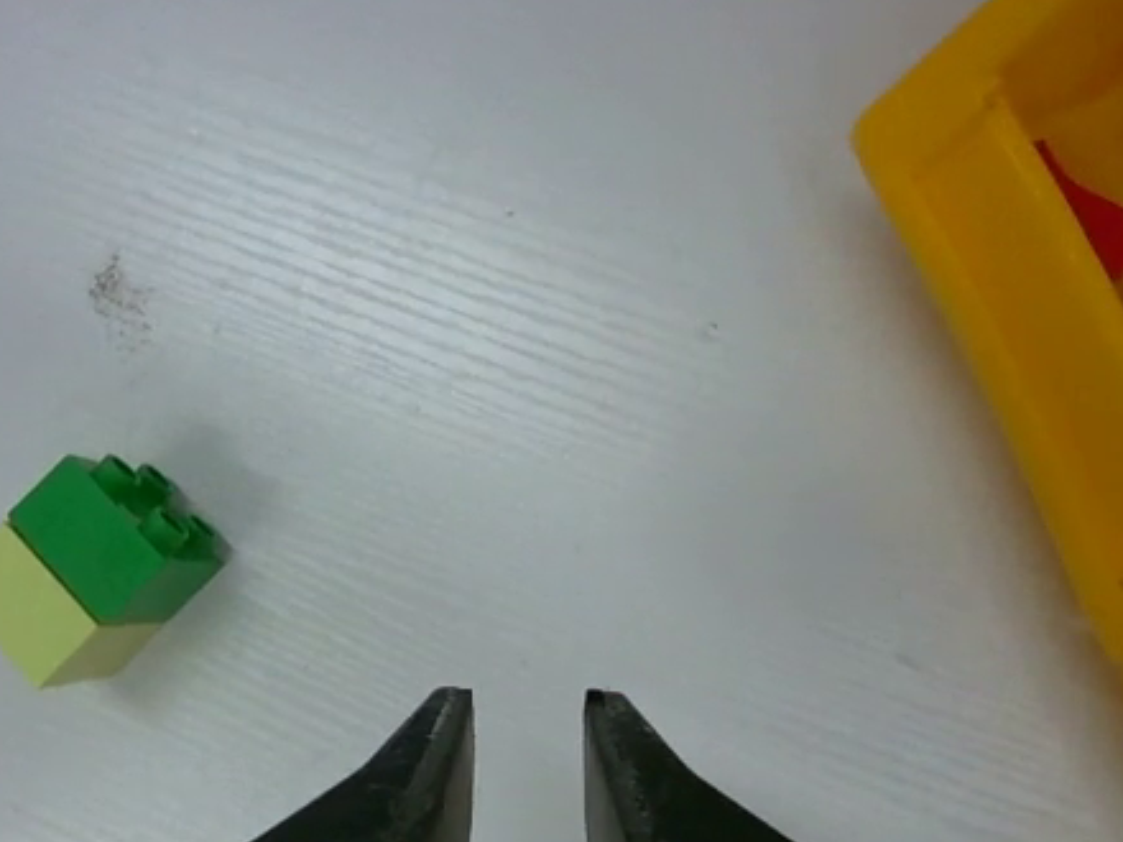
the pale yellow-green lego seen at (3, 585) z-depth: 208 millimetres.
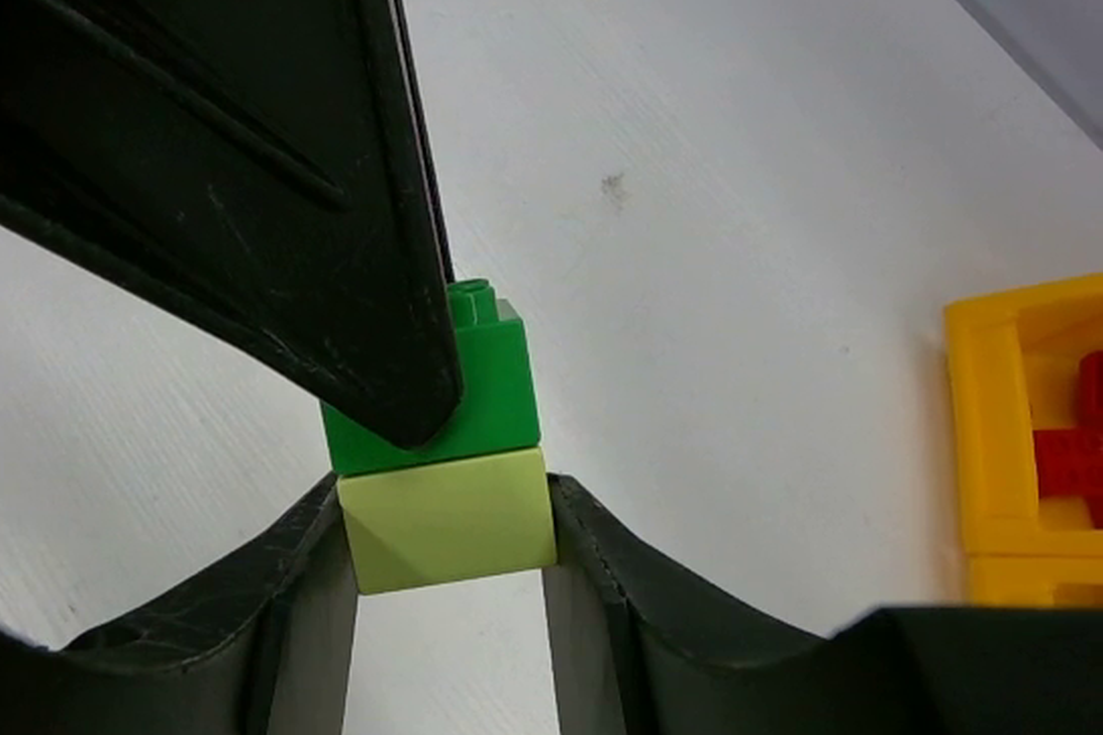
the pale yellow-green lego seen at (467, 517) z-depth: 121 millimetres.
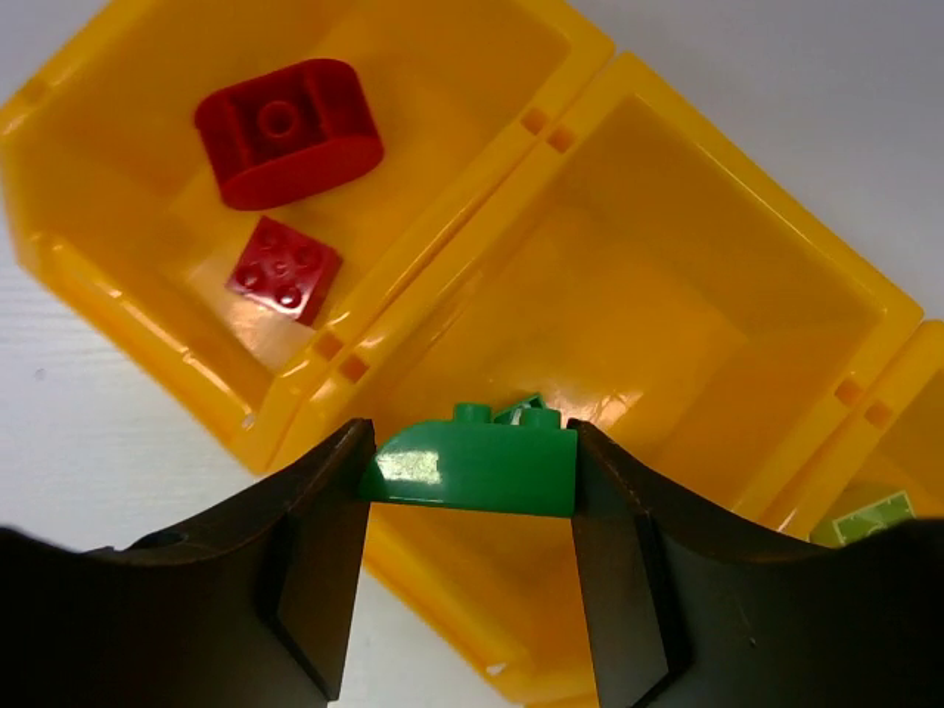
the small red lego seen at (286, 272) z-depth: 218 millimetres.
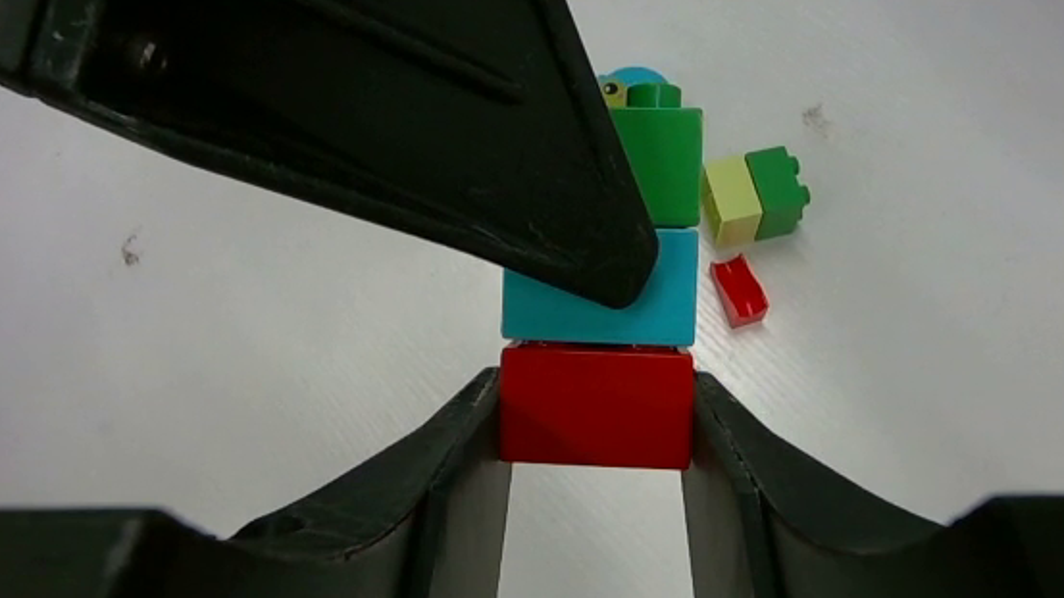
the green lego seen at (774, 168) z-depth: 344 millimetres.
